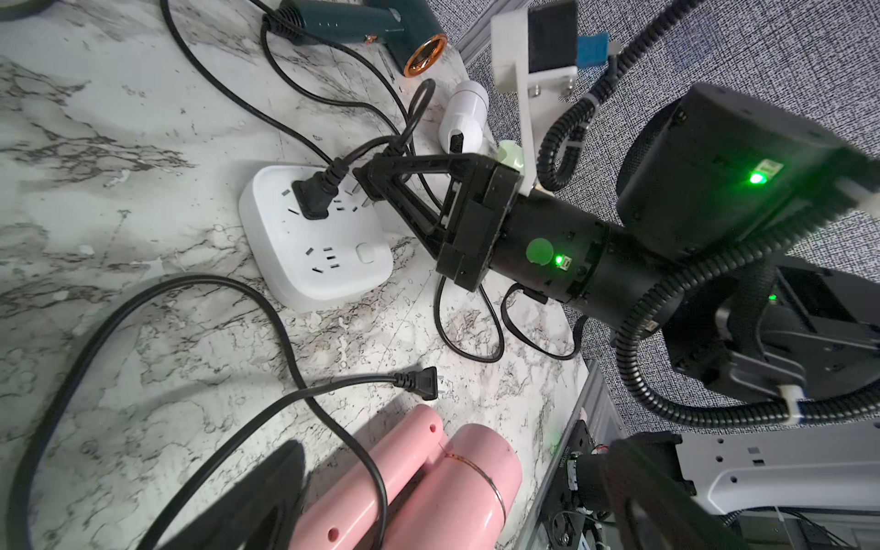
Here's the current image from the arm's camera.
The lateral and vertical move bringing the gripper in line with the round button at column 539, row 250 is 0.049 m right and 0.025 m up.
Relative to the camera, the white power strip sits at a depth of 0.215 m.
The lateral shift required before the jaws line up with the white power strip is 0.089 m left.
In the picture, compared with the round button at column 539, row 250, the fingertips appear lower.
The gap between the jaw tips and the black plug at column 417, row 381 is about 0.173 m.
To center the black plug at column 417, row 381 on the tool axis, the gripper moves 0.027 m left and 0.103 m down.
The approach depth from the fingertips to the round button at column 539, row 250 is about 0.095 m.
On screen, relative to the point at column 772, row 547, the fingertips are higher.
